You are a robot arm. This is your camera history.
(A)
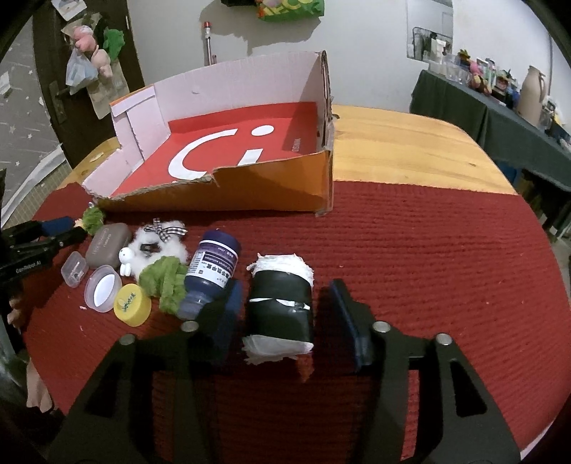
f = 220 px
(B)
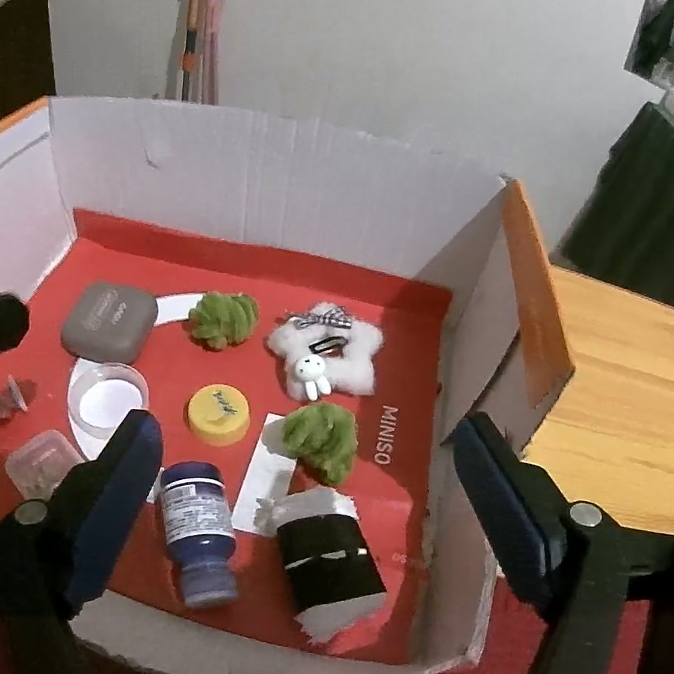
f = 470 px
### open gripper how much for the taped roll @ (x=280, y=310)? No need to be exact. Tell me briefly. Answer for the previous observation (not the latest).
About 3 centimetres.

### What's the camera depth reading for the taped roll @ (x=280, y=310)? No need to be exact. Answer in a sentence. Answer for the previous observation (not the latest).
I'd say 10 centimetres.

